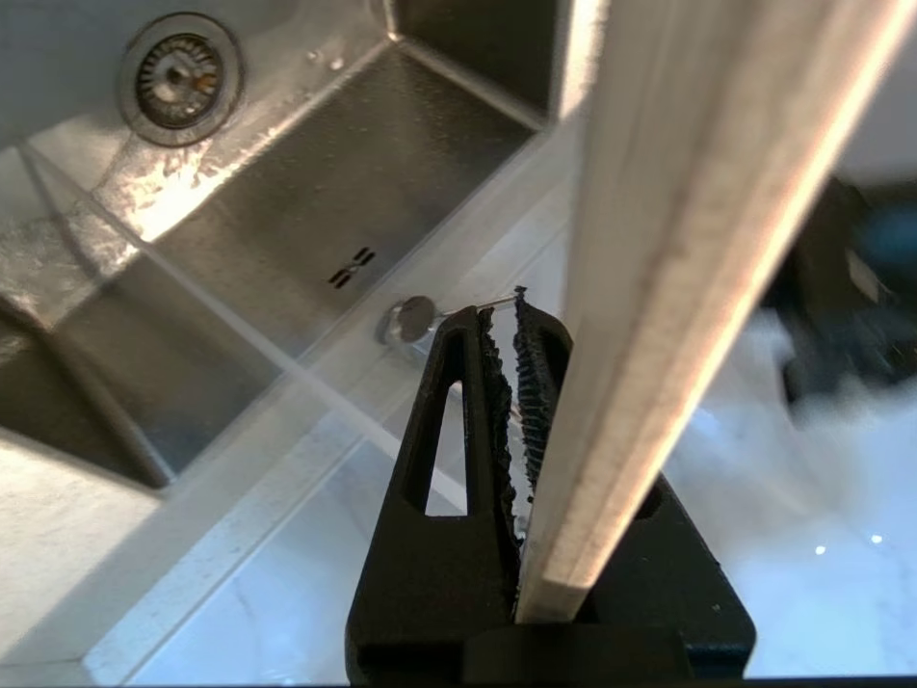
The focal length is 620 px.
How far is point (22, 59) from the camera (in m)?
0.416
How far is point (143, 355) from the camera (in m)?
0.554
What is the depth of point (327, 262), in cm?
58.5
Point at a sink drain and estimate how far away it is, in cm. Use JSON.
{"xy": [180, 80], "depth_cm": 51.5}
